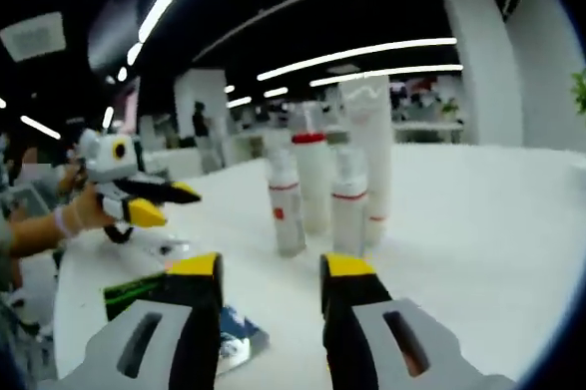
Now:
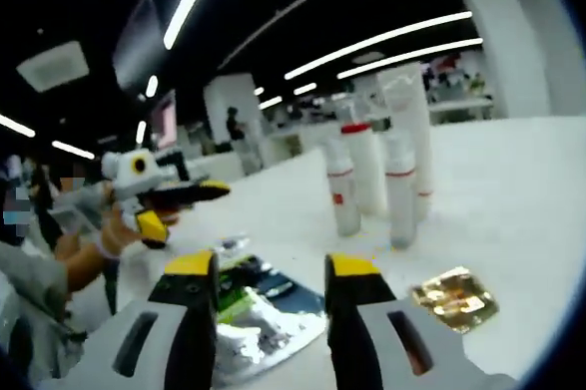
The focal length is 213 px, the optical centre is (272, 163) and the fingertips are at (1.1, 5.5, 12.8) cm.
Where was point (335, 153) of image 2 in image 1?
[282, 164]
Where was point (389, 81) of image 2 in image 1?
[353, 90]
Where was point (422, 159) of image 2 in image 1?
[380, 178]
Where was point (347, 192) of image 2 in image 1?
[290, 207]
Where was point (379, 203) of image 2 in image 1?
[326, 223]
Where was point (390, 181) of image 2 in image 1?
[336, 202]
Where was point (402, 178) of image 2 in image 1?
[350, 201]
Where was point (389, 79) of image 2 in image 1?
[353, 88]
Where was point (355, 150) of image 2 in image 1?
[305, 162]
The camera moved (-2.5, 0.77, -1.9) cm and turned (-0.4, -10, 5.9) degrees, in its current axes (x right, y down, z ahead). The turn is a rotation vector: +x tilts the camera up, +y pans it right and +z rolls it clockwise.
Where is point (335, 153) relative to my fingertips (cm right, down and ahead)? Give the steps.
In image 1: (282, 164)
Lens distortion: too large to triangulate
Estimated depth: about 22.9 cm
Right of the camera: about 7.0 cm
Down from the camera: about -1.1 cm
From the fingertips = (right, down, depth) - fingertips = (7.0, -1.1, 22.9) - (1.1, 5.5, 12.8) = (5.9, -6.6, 10.1) cm
Between the fingers? no
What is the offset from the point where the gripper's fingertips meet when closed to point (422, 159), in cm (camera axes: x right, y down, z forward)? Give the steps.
In image 1: (380, 178)
Lens distortion: too large to triangulate
Estimated depth: about 19.6 cm
Right of the camera: about 16.9 cm
Down from the camera: about -0.5 cm
From the fingertips = (right, down, depth) - fingertips = (16.9, -0.5, 19.6) - (1.1, 5.5, 12.8) = (15.8, -6.0, 6.8) cm
Between the fingers? no
